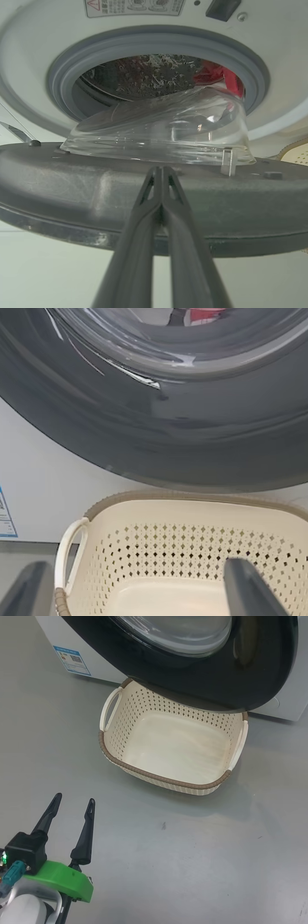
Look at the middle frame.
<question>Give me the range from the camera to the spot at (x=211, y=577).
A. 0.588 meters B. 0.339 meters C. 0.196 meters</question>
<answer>A</answer>
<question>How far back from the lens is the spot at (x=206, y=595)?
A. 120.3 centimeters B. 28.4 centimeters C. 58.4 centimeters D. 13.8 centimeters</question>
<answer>C</answer>
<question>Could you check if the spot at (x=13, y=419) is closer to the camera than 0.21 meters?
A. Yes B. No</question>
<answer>B</answer>
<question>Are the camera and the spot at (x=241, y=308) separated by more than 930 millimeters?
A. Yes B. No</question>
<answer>B</answer>
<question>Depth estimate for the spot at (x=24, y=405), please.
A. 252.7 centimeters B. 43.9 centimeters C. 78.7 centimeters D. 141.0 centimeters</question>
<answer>B</answer>
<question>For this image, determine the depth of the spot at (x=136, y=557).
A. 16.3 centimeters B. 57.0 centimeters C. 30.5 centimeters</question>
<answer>B</answer>
